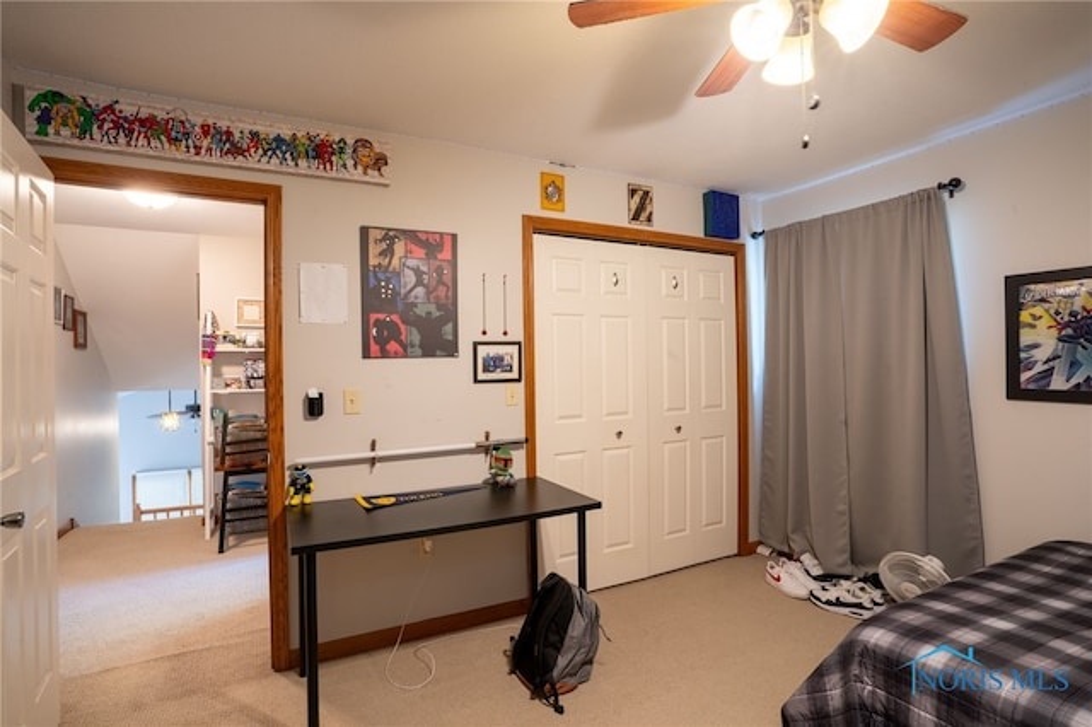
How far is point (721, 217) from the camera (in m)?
3.496
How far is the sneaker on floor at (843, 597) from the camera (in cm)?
284.4
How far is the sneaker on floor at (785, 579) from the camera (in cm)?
309.0
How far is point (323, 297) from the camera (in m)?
2.443
